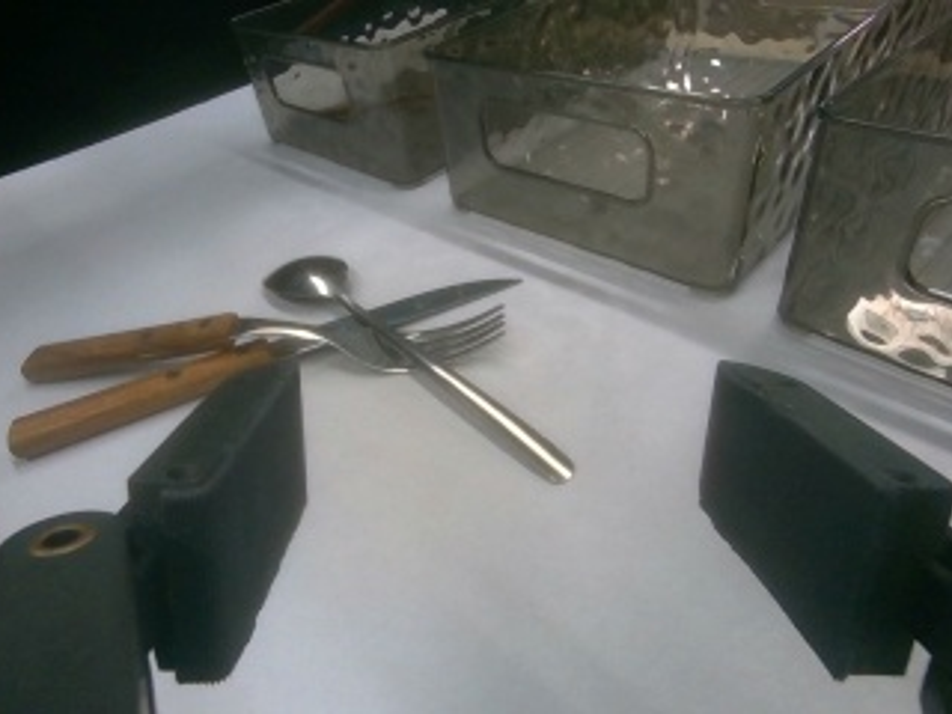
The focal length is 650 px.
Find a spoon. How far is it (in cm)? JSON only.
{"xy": [307, 281], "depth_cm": 29.7}
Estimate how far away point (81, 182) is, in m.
0.432
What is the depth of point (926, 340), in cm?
19.5
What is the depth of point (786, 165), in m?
0.235
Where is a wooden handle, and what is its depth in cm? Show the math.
Location: (105, 409)
Opposite edges: (11, 443), (273, 355)
Size in the image = √((273 - 11)² + (443 - 355)²) = 276 px
Actual size ≈ 9.6 cm
Distance = focal length · actual size / size in the image = 650 · 9.6 / 276 = 22.6 cm
